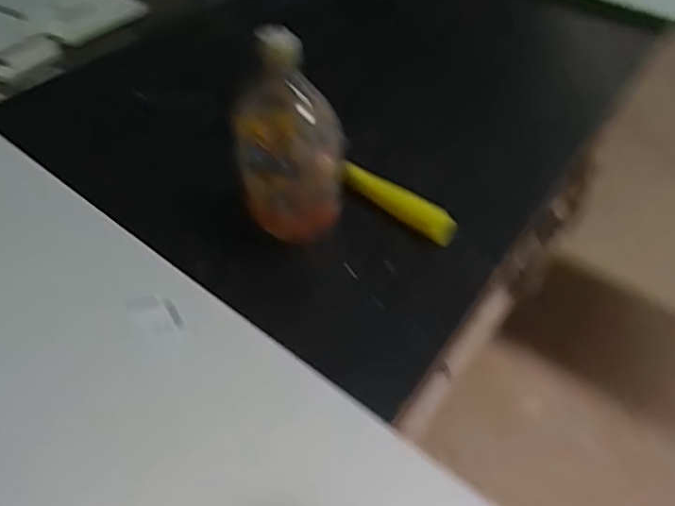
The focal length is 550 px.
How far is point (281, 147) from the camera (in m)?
0.490
